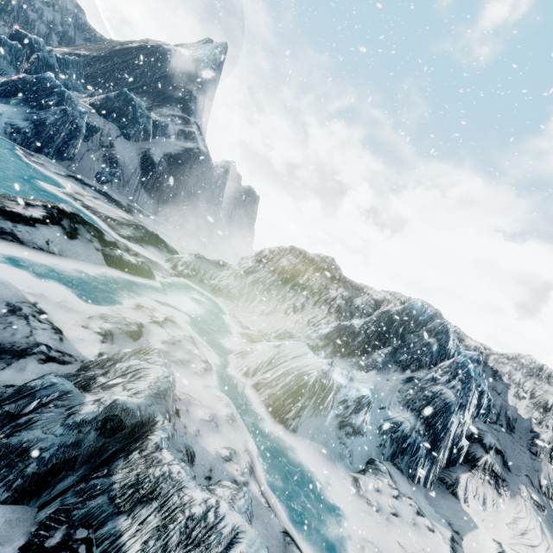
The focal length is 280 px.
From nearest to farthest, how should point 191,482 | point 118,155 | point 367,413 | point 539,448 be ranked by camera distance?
point 191,482 < point 367,413 < point 539,448 < point 118,155

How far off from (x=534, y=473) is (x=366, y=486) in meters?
7.38

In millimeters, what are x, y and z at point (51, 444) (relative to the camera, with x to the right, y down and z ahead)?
(-1652, 1233, 2029)

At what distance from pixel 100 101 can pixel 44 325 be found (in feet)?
116

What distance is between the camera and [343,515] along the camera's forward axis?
4.76 meters

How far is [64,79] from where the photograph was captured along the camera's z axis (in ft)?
115

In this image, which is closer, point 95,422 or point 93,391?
point 95,422

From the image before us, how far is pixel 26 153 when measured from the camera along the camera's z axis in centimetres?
1862

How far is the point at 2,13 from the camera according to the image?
53031 millimetres

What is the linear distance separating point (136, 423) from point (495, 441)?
10961 mm

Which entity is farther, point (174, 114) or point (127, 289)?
point (174, 114)

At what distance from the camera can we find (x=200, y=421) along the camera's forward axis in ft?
14.2

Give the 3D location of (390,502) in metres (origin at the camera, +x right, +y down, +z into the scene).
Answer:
(2.23, 4.43, 5.42)

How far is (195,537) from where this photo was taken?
1778 millimetres

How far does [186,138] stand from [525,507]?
44906 mm

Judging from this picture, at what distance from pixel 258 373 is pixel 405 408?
16.6 feet

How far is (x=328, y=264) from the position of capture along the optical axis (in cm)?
1680

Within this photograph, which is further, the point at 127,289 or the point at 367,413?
the point at 127,289

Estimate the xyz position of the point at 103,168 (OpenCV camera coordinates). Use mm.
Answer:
(-16389, -10176, 26156)

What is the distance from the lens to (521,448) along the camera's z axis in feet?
30.8

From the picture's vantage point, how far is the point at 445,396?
29.6 ft

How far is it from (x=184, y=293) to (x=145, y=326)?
560cm

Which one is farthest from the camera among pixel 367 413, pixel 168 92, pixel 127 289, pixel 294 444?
pixel 168 92
